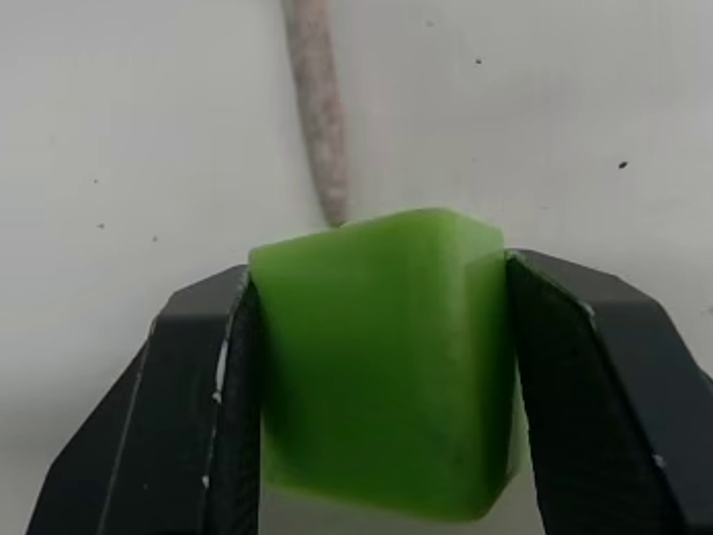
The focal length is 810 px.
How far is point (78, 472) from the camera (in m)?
0.064
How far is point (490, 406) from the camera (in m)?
0.083
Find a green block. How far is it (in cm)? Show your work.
Location: (392, 372)
Endpoints: (377, 221), (395, 509)
Size in pixels = sqrt((395 - 377)**2 + (509 - 221)**2) = 289 px
Actual size ~ 3.0 cm
Distance = focal length * actual size / size in pixels = 810 * 3.0 / 289 = 8.4 cm
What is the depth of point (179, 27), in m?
0.110
